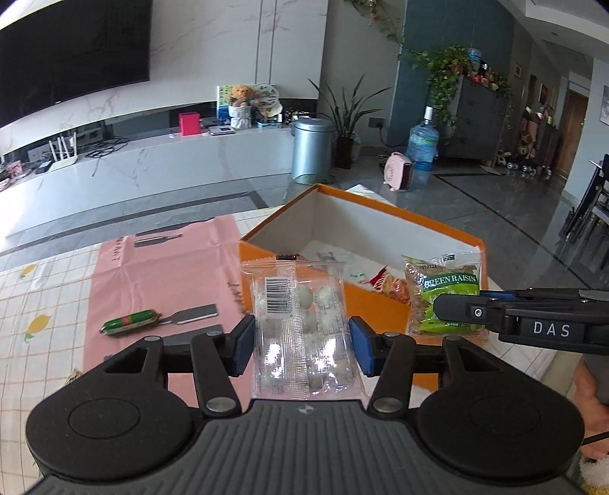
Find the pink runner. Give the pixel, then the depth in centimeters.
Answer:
(160,267), 42.6 centimeters

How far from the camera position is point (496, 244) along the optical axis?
4.564 feet

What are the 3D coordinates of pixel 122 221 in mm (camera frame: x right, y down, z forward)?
(-958, -176, 1259)

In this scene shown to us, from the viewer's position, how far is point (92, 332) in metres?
0.305

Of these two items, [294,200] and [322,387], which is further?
[294,200]

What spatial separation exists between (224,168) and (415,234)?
1458mm

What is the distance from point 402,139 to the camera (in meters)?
2.401

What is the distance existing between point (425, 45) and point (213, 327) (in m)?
2.764

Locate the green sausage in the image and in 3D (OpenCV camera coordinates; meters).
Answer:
[130,321], at (-0.227, 0.087, 0.311)

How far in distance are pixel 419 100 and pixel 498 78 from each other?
4.208 feet

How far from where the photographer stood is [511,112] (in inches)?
99.06

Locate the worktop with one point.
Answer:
(46,289)

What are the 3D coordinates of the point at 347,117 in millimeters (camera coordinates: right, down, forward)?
(304, -979, 1832)

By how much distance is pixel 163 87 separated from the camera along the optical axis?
1349 millimetres

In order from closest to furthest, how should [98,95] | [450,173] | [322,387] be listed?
[322,387]
[98,95]
[450,173]

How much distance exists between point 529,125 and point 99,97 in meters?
5.357

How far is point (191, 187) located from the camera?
5.233 feet

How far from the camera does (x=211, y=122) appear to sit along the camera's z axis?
167.7cm

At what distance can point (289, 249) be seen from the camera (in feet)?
1.462

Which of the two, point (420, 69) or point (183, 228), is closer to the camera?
point (183, 228)
